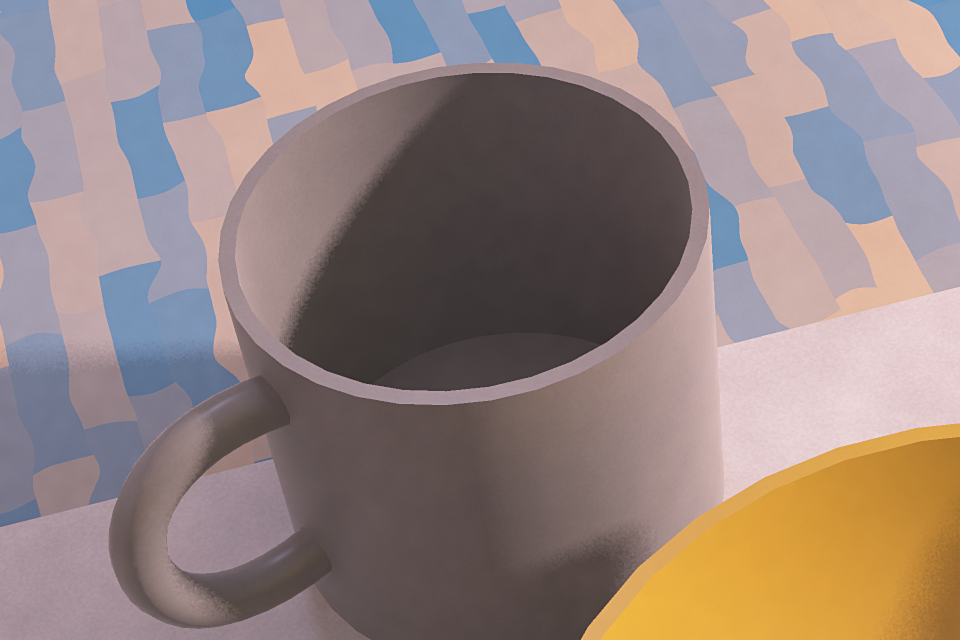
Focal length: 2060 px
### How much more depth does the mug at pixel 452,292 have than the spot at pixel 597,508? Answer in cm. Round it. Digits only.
7

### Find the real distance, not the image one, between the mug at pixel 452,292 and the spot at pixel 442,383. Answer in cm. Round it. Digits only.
2

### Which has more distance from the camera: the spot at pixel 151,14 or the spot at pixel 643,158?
spot at pixel 151,14

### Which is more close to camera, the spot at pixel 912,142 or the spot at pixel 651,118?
spot at pixel 651,118

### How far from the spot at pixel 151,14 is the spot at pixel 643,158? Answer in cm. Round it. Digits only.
20

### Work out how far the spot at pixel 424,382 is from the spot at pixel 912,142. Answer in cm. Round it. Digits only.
13

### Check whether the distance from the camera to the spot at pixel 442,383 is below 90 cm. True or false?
True.

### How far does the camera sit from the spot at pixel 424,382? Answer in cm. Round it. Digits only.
43

